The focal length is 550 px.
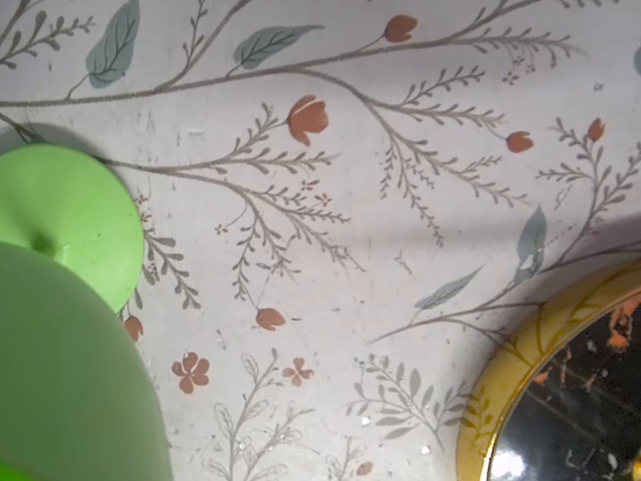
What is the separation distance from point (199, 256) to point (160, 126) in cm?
5.0

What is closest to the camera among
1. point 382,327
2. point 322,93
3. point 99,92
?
point 99,92

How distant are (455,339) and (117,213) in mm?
150

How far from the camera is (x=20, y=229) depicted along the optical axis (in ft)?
0.61

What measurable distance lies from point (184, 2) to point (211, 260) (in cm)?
8.9

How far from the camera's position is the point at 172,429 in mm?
231

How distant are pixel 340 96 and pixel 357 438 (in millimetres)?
136

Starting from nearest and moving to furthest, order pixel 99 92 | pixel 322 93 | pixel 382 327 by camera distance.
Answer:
pixel 99 92
pixel 322 93
pixel 382 327

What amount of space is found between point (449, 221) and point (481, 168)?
0.070 ft

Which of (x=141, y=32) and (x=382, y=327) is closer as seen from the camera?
(x=141, y=32)

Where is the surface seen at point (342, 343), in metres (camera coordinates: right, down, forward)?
(0.007, 0.041, 0.245)

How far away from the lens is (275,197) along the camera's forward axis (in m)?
0.22

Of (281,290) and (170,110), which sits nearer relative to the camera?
(170,110)

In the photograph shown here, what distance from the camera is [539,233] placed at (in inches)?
10.14

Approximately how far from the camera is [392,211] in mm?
238

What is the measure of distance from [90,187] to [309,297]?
98mm

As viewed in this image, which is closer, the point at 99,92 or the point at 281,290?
the point at 99,92

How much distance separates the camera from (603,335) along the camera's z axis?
252mm

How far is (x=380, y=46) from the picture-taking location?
8.78 inches

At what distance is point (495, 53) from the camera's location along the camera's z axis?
0.24 meters

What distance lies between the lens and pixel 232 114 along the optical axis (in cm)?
21.2

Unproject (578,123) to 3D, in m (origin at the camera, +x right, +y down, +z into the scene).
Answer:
(0.089, -0.039, 0.252)

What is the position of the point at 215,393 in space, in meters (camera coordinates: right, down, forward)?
(-0.044, 0.062, 0.233)
